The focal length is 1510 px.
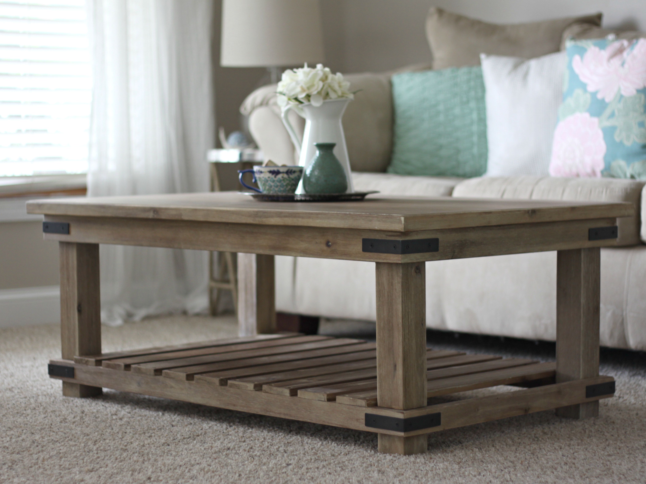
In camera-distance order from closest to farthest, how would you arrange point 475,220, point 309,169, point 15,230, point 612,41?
point 475,220 < point 309,169 < point 612,41 < point 15,230

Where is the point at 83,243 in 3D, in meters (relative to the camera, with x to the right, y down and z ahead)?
(-0.54, 0.00, 3.38)

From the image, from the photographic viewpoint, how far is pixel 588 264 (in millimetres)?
2930

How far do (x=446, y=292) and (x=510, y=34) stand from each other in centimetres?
136

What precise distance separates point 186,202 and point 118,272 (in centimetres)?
231

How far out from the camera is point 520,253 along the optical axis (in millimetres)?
2766

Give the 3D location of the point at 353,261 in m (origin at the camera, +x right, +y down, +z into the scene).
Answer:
(0.08, 0.05, 4.11)

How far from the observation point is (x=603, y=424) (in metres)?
2.92

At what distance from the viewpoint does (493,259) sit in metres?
3.95

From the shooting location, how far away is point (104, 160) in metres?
5.31

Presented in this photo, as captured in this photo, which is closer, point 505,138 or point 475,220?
point 475,220

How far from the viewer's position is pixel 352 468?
2463 mm

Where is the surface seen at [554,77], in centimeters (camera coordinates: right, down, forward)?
(70, -50, 456)

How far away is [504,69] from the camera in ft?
15.6

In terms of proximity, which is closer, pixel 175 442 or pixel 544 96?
pixel 175 442

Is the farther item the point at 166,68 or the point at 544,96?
the point at 166,68

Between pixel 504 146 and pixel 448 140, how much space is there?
1.06 ft

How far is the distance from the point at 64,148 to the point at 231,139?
0.59 metres

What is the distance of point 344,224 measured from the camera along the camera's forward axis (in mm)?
2492

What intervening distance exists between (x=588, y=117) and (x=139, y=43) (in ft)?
6.25

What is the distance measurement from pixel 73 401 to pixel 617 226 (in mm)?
1232

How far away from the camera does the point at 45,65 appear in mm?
5267

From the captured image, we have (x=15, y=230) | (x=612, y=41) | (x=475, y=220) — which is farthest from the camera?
(x=15, y=230)
